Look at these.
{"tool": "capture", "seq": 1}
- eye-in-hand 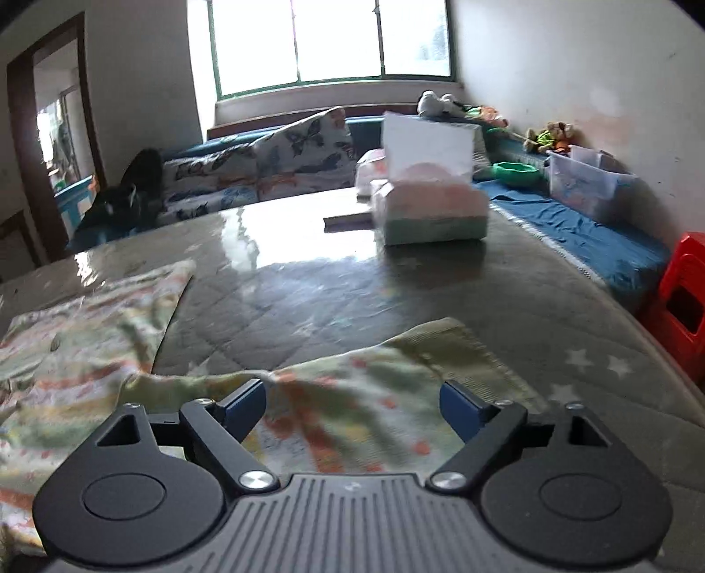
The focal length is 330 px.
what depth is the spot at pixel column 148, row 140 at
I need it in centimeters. 164.8 cm
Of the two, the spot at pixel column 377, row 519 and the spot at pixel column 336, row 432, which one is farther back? The spot at pixel column 336, row 432
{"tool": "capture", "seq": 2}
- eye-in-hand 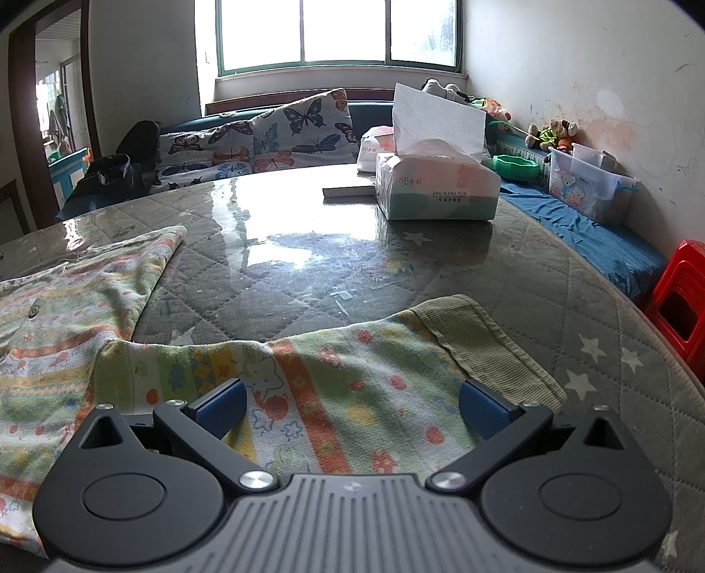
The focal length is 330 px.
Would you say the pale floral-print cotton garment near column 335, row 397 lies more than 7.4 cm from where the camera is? Yes
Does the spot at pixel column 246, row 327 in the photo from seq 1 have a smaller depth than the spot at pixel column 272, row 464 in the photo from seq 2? No
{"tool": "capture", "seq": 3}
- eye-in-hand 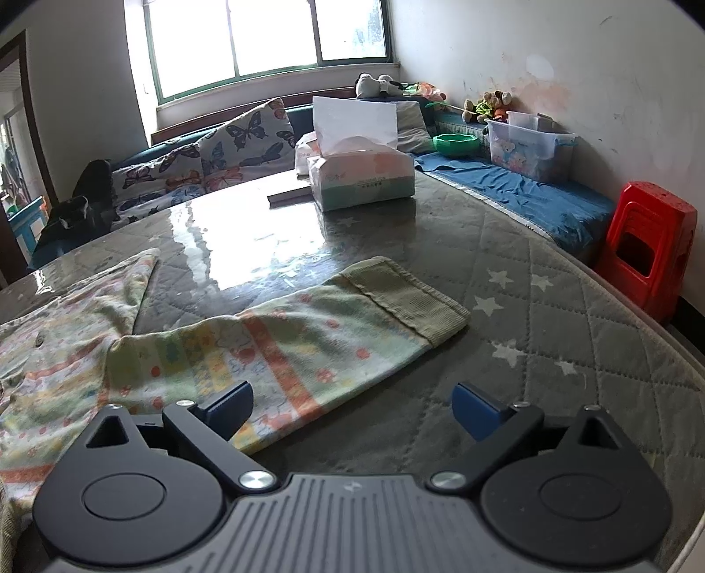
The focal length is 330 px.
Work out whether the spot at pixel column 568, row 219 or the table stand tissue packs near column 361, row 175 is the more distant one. The spot at pixel column 568, row 219
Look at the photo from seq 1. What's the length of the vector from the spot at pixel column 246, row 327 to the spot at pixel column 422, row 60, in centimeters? 311.4 cm
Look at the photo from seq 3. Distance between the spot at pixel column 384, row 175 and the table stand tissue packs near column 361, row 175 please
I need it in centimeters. 2.8 cm
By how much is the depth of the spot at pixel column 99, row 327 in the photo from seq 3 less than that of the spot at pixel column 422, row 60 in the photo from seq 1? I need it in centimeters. 205.4 cm
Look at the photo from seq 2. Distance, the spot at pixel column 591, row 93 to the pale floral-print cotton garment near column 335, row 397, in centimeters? 205.6 cm
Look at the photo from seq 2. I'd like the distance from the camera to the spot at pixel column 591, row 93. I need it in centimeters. 115.3 cm
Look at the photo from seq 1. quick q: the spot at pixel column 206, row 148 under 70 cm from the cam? No
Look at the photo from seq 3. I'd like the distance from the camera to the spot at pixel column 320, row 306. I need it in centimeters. 23.6 cm
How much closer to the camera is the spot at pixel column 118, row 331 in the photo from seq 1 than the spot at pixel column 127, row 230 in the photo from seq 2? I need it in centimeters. 9.5 cm
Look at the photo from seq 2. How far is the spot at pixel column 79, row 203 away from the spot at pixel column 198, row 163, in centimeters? 73.2 cm
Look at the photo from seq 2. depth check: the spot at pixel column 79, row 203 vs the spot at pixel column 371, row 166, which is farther The spot at pixel column 79, row 203
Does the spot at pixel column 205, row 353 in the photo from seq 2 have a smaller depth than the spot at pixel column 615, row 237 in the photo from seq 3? Yes
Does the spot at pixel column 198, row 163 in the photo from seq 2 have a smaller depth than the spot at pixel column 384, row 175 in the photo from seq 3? No
